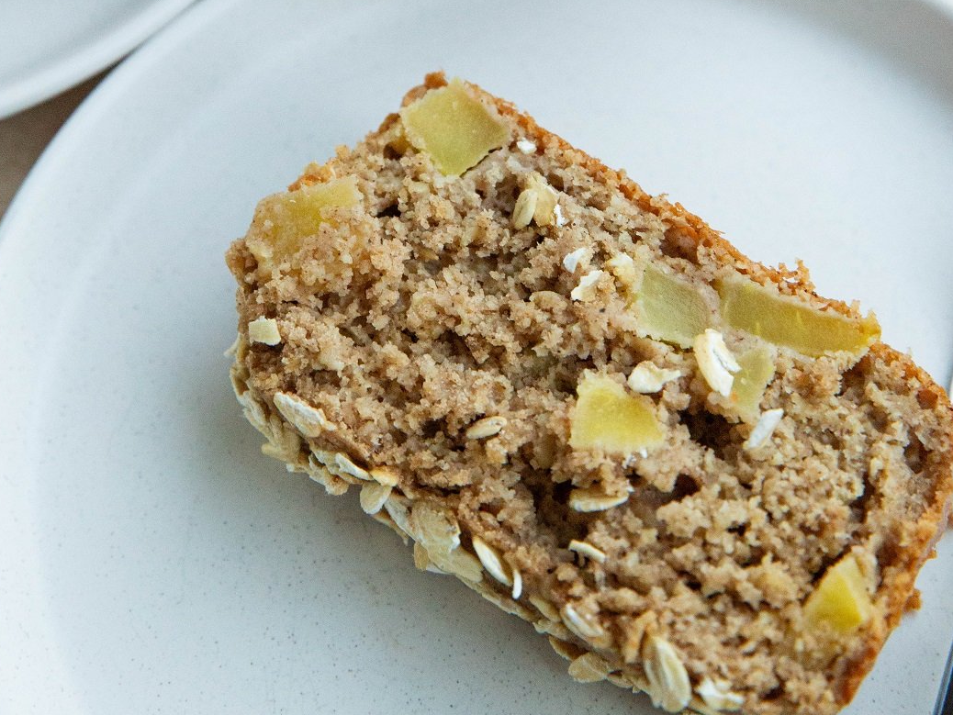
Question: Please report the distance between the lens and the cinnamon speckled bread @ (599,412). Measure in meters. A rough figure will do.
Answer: 0.29 m.

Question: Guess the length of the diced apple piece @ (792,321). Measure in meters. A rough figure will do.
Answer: 0.02 m.

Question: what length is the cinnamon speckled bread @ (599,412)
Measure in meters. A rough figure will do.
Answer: 0.10 m.

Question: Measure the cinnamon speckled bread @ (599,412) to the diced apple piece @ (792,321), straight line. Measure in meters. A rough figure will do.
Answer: 0.03 m.

